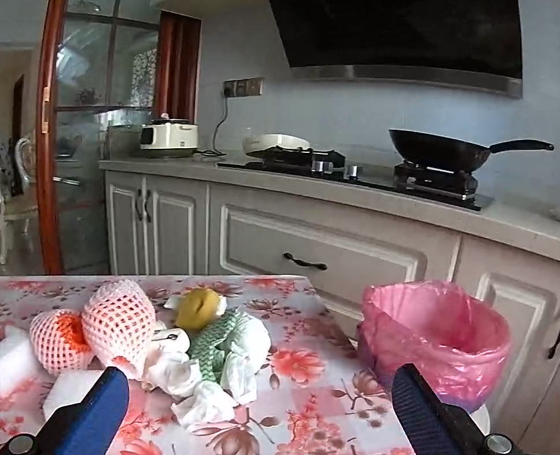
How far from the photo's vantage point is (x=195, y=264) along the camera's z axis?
120.5cm

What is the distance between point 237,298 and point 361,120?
98.8cm

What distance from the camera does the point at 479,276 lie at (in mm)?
643

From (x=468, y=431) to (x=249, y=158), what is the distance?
4.605ft

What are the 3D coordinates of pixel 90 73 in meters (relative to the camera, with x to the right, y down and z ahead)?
(-0.942, -0.826, 1.526)

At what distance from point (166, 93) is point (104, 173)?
1.953ft

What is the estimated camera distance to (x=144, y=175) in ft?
4.320

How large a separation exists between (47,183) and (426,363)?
5.480 ft

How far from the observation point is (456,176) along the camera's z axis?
0.840 metres

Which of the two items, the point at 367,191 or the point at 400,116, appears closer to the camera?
the point at 367,191

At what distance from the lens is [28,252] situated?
2756 millimetres

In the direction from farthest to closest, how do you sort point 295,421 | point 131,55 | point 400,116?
point 131,55 → point 400,116 → point 295,421

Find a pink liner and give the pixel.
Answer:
[438, 342]

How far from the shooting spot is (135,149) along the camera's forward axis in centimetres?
185.1

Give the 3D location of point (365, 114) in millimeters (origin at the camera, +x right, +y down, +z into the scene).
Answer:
(338, -451, 1336)

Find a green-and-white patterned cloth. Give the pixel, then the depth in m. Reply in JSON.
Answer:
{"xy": [221, 342], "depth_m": 0.394}

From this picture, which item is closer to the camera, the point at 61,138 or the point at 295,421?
the point at 295,421

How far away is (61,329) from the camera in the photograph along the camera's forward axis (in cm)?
34.1

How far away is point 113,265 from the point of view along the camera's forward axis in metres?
1.633
